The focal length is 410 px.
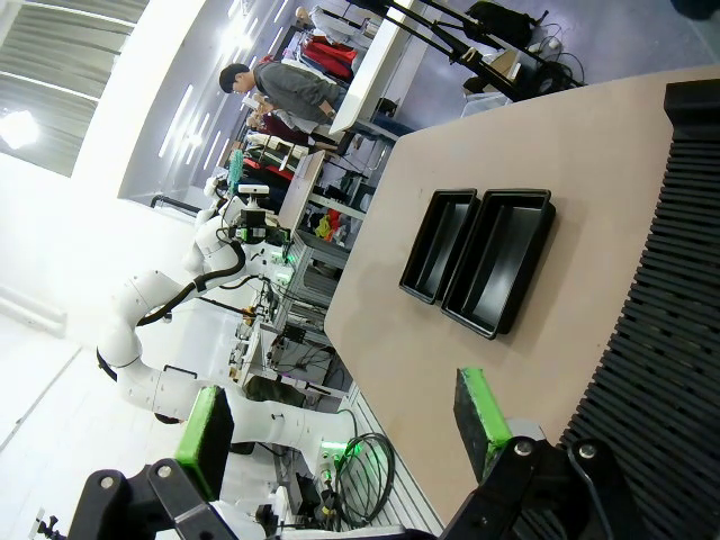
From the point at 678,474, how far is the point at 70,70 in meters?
5.277

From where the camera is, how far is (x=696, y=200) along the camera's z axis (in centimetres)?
25.7

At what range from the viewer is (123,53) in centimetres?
331.2

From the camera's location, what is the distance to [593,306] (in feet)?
1.194

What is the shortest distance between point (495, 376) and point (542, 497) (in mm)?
399

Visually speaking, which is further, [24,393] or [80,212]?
[80,212]

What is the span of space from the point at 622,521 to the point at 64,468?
11.475 ft

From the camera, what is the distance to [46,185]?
3280mm

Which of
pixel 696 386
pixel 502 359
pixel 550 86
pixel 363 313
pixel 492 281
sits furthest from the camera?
pixel 550 86

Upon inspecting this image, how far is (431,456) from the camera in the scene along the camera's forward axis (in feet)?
1.706

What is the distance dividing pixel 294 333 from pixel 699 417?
2.701 metres

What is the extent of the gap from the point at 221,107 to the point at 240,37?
1.319 m

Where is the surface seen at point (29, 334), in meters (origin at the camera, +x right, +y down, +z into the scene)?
(-3.644, 0.592, 3.397)

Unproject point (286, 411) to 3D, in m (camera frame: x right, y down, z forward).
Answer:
(-0.195, 0.338, 1.008)

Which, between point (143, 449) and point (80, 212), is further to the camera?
point (80, 212)

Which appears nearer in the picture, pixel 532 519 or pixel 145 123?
pixel 532 519

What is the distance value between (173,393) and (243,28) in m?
6.164

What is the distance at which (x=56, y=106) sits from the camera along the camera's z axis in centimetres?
331.8

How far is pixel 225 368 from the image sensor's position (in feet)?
8.451

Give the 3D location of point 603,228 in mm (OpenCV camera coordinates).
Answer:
(257, -55, 379)

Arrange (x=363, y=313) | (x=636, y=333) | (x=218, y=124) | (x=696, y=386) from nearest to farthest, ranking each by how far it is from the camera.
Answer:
(x=696, y=386) < (x=636, y=333) < (x=363, y=313) < (x=218, y=124)

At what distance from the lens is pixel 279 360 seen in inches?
131.72

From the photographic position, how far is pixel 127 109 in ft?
11.465
